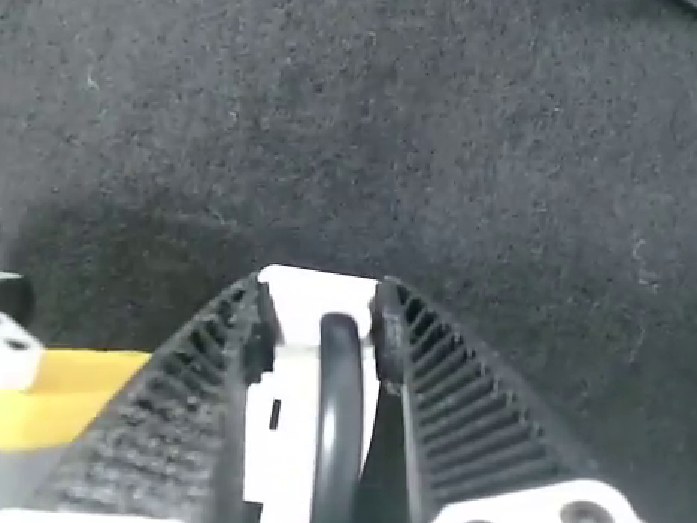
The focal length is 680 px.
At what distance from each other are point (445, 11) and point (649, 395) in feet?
0.331

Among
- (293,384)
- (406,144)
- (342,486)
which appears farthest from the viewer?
(406,144)

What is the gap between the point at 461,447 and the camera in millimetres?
92

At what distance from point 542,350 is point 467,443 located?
6.9 centimetres

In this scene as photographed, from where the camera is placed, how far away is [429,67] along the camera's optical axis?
16.1 centimetres

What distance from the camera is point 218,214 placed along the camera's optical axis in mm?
167

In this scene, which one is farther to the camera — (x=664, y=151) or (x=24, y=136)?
(x=24, y=136)

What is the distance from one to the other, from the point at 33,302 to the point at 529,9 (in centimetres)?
14.1

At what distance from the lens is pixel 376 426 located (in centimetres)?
15.4

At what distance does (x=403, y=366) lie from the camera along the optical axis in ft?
0.369

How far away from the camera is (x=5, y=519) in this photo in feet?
0.257

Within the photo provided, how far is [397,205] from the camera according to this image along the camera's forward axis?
16.1 cm

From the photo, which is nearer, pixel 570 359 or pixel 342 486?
pixel 342 486

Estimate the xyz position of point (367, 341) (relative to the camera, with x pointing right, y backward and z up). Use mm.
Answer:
(4, -133, -15)

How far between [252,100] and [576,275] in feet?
0.290

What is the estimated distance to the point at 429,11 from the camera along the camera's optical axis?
161mm

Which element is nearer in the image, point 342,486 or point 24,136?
point 342,486

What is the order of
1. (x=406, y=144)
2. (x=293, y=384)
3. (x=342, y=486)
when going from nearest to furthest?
1. (x=342, y=486)
2. (x=293, y=384)
3. (x=406, y=144)

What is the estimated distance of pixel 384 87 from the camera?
0.163 m

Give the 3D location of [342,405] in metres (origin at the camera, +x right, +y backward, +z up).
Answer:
(-0.001, -0.119, -0.025)

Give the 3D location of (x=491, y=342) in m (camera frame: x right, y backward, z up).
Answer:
(0.033, -0.157, -0.019)

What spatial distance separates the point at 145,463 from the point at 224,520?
0.012 metres
